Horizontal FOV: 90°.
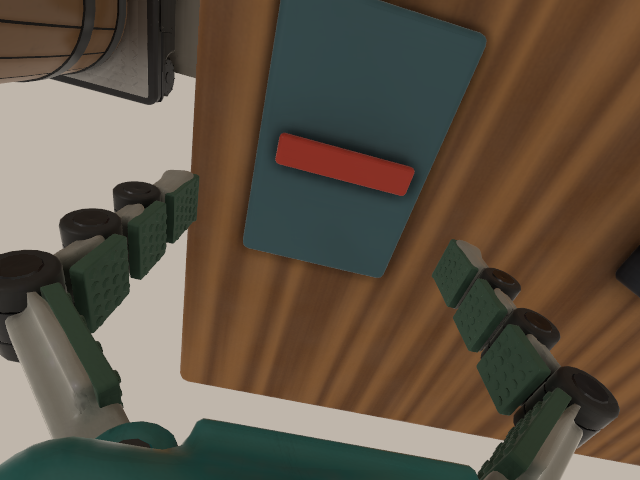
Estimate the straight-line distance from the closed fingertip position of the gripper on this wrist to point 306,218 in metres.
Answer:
0.093

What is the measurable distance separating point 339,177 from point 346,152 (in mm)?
17

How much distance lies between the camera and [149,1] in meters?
0.695

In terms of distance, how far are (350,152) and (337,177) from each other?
18mm

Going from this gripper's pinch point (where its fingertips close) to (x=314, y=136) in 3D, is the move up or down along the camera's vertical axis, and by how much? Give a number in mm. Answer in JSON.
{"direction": "up", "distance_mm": 62}

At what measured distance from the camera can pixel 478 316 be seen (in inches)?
4.65

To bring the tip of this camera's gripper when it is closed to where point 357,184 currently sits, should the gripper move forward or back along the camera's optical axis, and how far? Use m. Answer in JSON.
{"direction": "forward", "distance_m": 0.064}

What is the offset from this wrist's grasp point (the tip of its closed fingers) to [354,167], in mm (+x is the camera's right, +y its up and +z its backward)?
(20, 41, -57)

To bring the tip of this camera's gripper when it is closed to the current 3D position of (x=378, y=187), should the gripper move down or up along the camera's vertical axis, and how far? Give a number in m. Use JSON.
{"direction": "up", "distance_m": 0.029}

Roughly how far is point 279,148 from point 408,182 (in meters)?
0.086

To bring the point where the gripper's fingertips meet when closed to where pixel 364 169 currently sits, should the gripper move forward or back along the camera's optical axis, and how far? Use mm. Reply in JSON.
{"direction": "forward", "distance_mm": 57}

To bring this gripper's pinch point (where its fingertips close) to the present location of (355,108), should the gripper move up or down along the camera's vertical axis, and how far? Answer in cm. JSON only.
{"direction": "up", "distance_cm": 7.7}

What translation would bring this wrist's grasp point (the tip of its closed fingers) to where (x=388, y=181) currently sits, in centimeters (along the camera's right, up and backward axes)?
(4.3, 3.3, -6.1)

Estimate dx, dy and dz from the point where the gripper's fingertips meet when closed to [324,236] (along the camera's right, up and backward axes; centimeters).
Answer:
(0.2, -0.3, -9.9)

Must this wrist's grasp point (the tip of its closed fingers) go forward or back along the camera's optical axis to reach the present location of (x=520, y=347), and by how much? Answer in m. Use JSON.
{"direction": "back", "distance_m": 0.053}

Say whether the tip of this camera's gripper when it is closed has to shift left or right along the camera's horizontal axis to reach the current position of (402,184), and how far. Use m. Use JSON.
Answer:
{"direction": "right", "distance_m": 0.052}

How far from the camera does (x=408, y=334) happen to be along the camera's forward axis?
31.5 cm

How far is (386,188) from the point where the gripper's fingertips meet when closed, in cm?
8.1

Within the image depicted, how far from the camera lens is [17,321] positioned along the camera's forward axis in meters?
0.068

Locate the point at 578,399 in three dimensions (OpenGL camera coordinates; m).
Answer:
(0.066, -0.041, -0.082)
